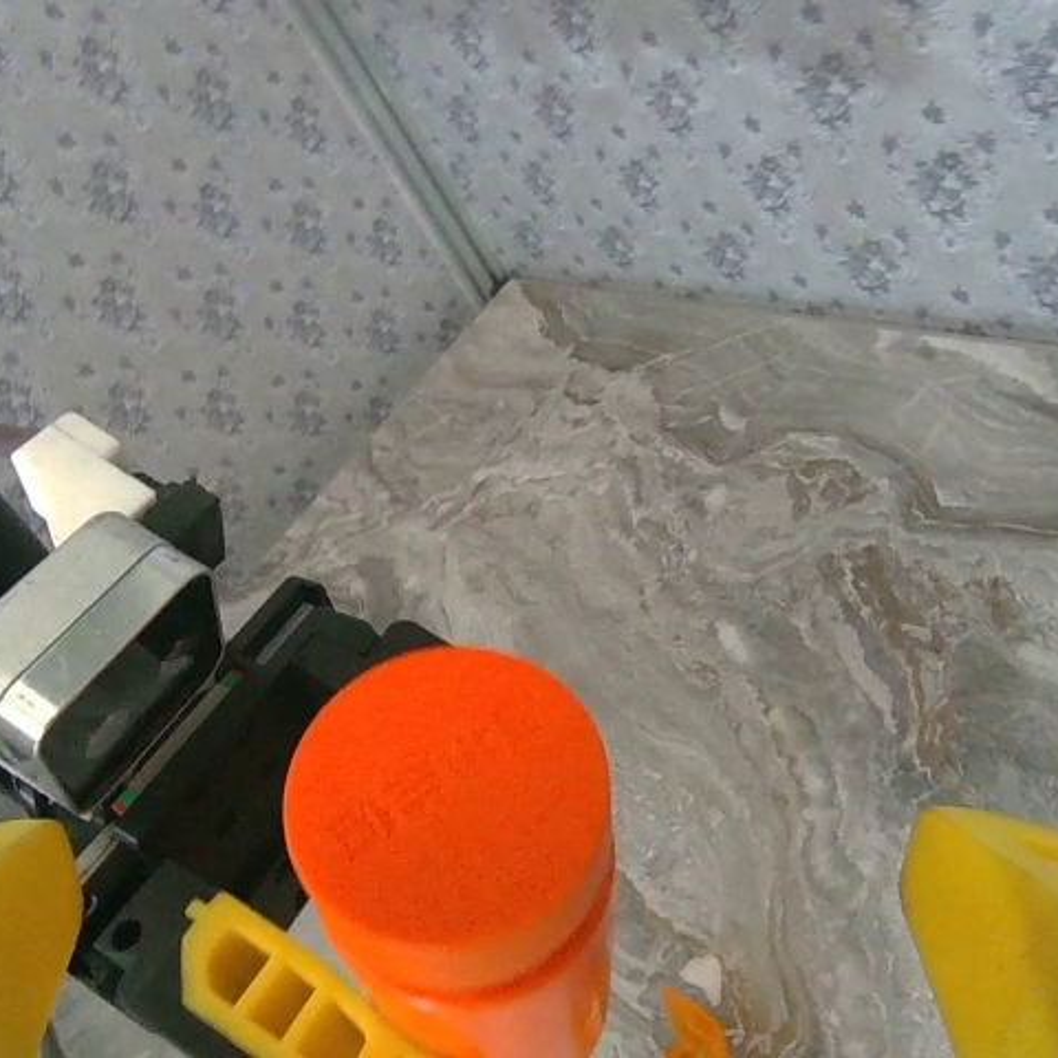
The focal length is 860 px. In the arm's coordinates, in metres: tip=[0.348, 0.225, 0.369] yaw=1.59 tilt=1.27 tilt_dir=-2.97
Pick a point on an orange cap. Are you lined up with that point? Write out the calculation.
Orange cap: at (446, 803)
Spot straight below the gripper: below the picture
Error right in the picture ≈ -0.020 m
Error up in the picture ≈ 0.022 m
Picture right, in the arm's axes = (cos(yaw), sin(yaw)) = (cos(1.59), sin(1.59)) = (-0.019, 1.000)
Picture up, in the arm's axes = (-sin(yaw), cos(yaw)) = (-1.000, -0.019)
Move = error right × picture right + error up × picture up = -0.020 × (-0.019, 1.000) + 0.022 × (-1.000, -0.019) = (-0.022, -0.020) m
Goal = tip + move = (0.348, 0.225) + (-0.022, -0.020) = (0.326, 0.205) m
Length of the move = √((-0.022)² + (-0.020)²) = 0.030 m
Lined up (within 0.02 m)? 0.030 ≥ 0.02, so no
